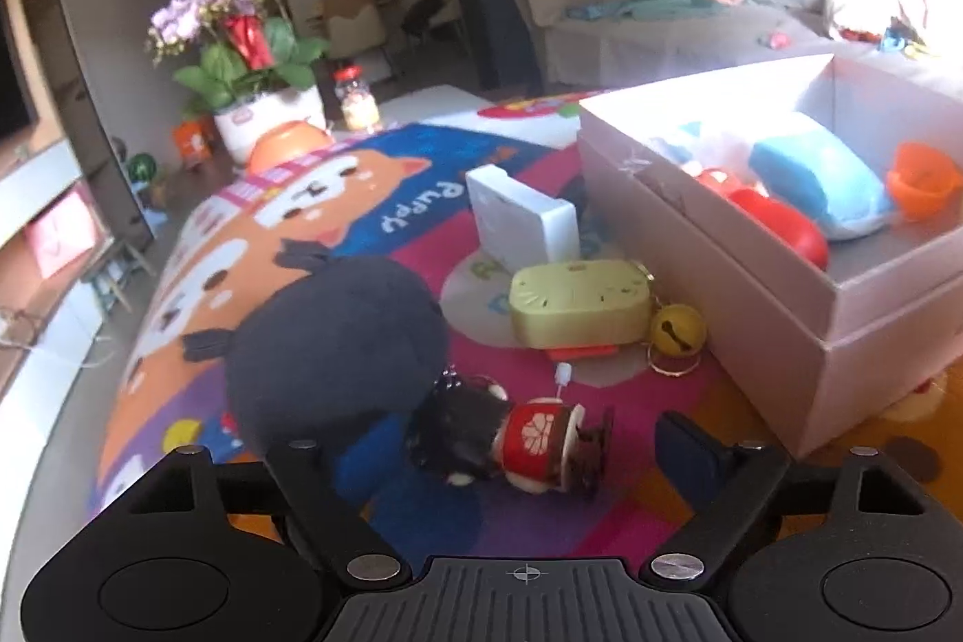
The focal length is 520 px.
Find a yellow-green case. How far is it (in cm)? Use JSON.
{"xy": [577, 298], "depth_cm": 19.4}
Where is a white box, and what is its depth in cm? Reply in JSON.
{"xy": [523, 219], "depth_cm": 22.2}
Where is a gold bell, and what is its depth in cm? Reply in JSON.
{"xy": [676, 328], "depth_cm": 18.1}
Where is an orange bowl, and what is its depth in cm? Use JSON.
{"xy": [286, 144], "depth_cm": 70.9}
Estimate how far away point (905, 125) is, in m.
0.236
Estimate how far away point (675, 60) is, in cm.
112.5
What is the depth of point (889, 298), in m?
0.114
